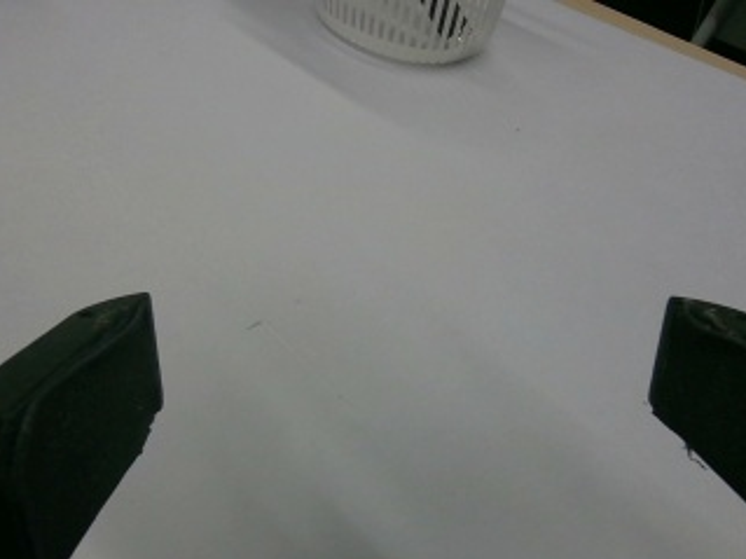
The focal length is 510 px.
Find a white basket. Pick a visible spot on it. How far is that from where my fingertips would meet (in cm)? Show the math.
Where the fingertips would meet: pixel (401, 309), depth ~ 11.2 cm
White basket: pixel (412, 26), depth ~ 29.6 cm
Ahead = object depth - fingertip depth = 29.6 - 11.2 = 18.4 cm
Right of the fingertips ~ 2.1 cm
Down from the fingertips ~ -15.4 cm
Total distance = sqrt(ahead**2 + right**2 + down**2) = sqrt(18.4**2 + 2.1**2 + (-15.4)**2) = 24.1 cm
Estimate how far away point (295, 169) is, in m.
0.244
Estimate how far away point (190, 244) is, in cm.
20.7
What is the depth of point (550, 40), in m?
0.365
